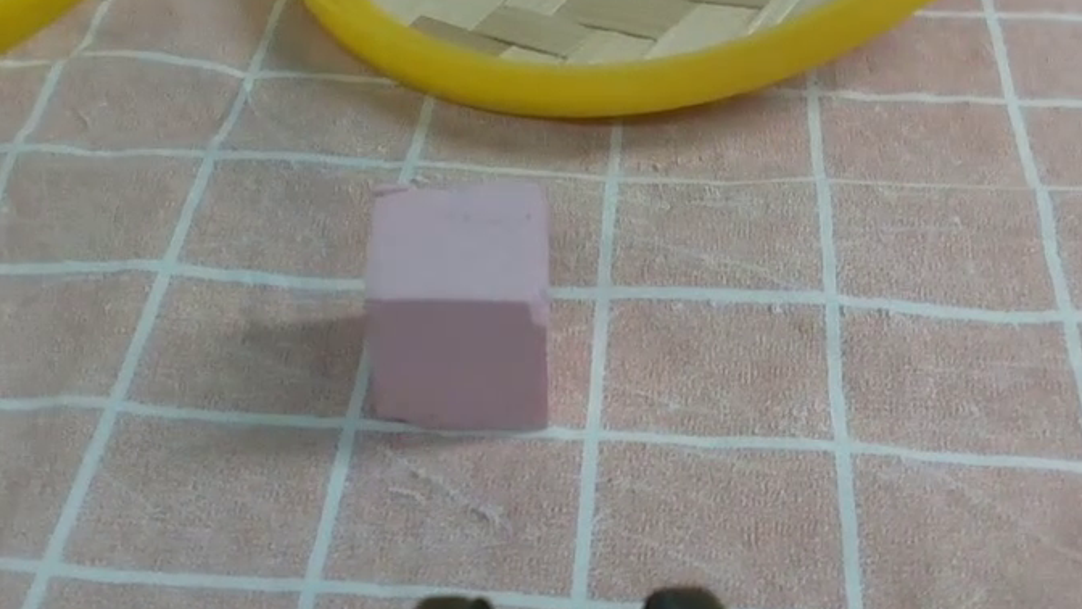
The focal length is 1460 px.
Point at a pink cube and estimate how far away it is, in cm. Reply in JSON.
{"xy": [462, 239], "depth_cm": 27.8}
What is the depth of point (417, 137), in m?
0.357
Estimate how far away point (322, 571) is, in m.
0.266
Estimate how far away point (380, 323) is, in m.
0.269
